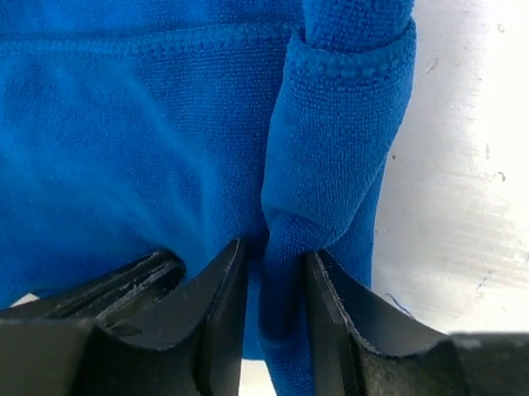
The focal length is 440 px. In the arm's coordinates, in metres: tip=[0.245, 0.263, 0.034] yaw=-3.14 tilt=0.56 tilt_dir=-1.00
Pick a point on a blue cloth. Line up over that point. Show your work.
Blue cloth: pixel (134, 90)
Spot straight below the gripper: (274, 250)
Error right in the picture ≈ -0.048 m
Error up in the picture ≈ 0.052 m
Picture right, in the arm's axes = (cos(yaw), sin(yaw)) = (cos(-3.14), sin(-3.14)) = (-1.000, -0.002)
Picture up, in the arm's axes = (-sin(yaw), cos(yaw)) = (0.002, -1.000)
Move = error right × picture right + error up × picture up = -0.048 × (-1.000, -0.002) + 0.052 × (0.002, -1.000) = (0.048, -0.052) m
Goal = tip + move = (0.245, 0.263) + (0.048, -0.052) = (0.293, 0.211) m
Distance to move = √(0.048² + (-0.052)²) = 0.071 m
Lined up before the move (within 0.02 m)? 0.071 ≥ 0.02, so no
